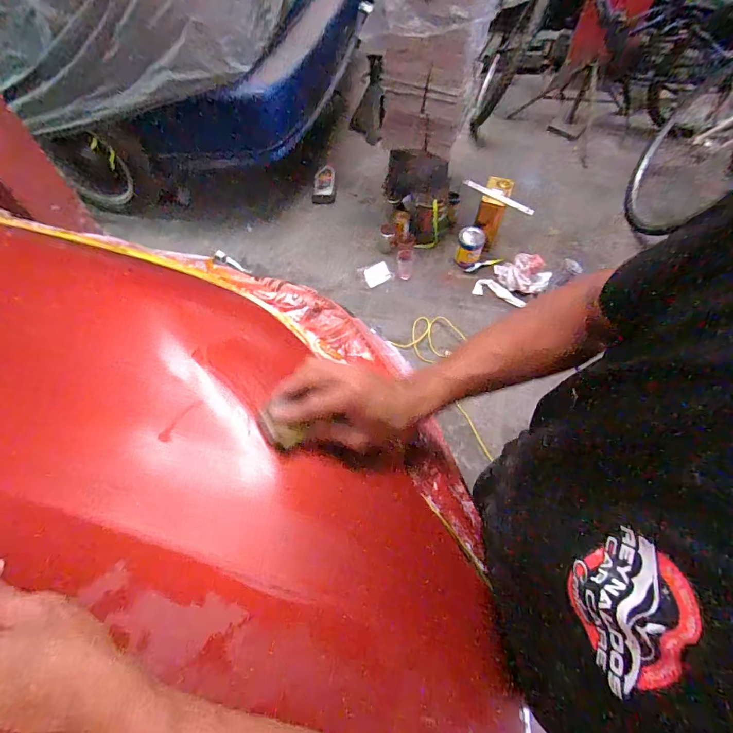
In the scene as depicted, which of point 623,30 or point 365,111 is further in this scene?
point 623,30

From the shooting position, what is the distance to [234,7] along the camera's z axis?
1.29m

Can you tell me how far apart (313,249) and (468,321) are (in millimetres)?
731

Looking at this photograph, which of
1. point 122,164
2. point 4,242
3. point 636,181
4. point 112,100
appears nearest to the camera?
point 4,242

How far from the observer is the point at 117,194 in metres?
1.70

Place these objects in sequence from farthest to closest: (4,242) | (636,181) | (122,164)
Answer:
(636,181)
(122,164)
(4,242)

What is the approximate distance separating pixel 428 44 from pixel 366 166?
0.68 metres

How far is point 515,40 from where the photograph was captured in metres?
2.00

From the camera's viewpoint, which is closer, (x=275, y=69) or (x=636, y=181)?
(x=275, y=69)

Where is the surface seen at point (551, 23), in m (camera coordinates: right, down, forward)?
(0.917, -1.701, 2.028)

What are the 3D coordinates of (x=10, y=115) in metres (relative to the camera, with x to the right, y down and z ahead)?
(-1.154, -0.814, 1.324)

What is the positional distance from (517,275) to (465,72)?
76.1cm

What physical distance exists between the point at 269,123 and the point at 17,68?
853mm

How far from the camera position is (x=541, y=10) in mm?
1874

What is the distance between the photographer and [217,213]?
1867mm

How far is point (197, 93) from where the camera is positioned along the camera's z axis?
1.52 metres

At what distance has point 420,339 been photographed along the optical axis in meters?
1.65

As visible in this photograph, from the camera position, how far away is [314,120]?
1.75m

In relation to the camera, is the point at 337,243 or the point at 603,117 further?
the point at 603,117

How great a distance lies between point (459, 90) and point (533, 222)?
0.60m

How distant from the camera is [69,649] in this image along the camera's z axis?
24.7cm

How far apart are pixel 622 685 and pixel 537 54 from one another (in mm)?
2786

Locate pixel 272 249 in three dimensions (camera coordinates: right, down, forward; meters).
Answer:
(-0.407, -0.507, 1.770)
